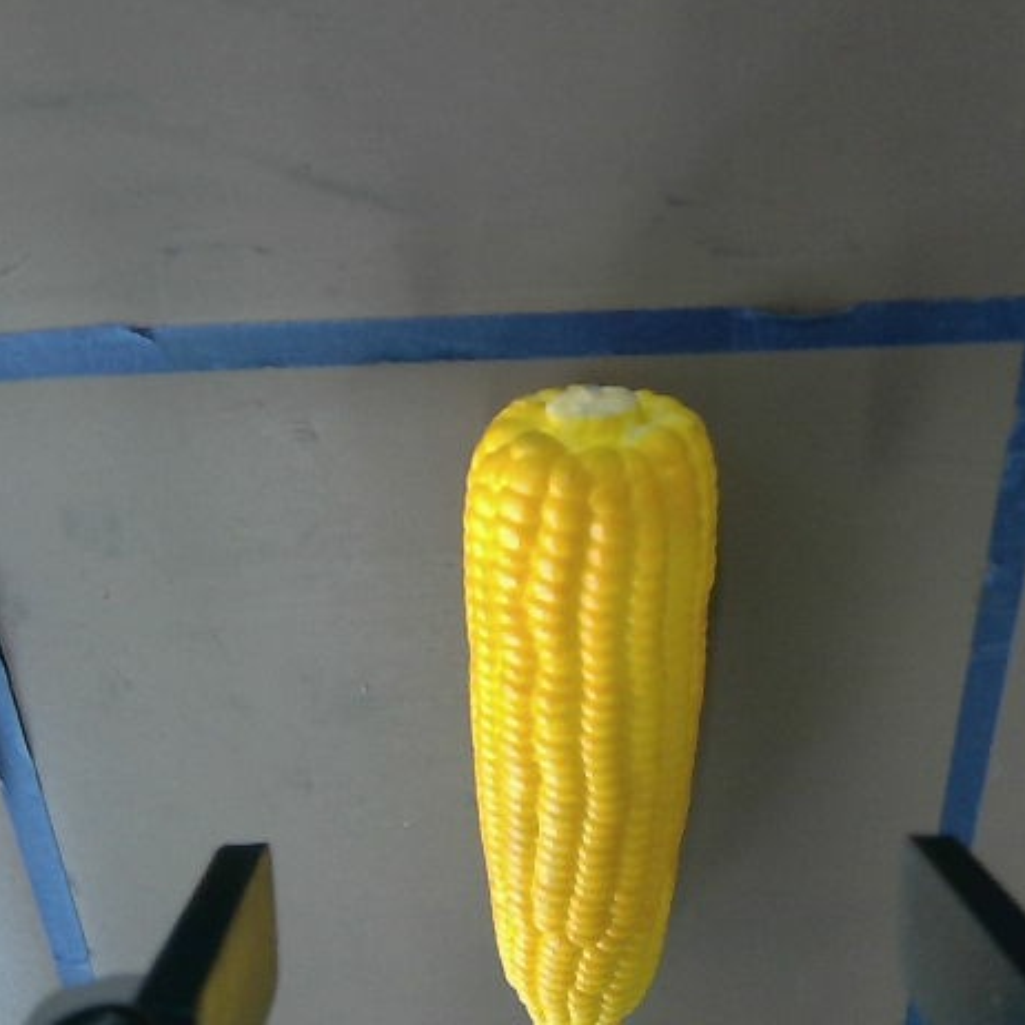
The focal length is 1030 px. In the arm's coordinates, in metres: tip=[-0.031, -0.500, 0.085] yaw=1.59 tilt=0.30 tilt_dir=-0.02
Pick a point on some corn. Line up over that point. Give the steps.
Corn: at (589, 513)
Spot straight below the gripper: (565, 719)
Error right in the image ~ 0.004 m
Error up in the image ~ 0.043 m
Image right, in the arm's axes = (cos(yaw), sin(yaw)) = (cos(1.59), sin(1.59)) = (-0.019, 1.000)
Image up, in the arm's axes = (-sin(yaw), cos(yaw)) = (-1.000, -0.019)
Move = error right * image right + error up * image up = 0.004 * (-0.019, 1.000) + 0.043 * (-1.000, -0.019) = (-0.043, 0.003) m
New position = tip + move = (-0.031, -0.500) + (-0.043, 0.003) = (-0.074, -0.497) m
Distance to move = sqrt((-0.043)**2 + 0.003**2) = 0.043 m
Lined up to begin with (within 0.02 m)? 0.043 >= 0.02, so no
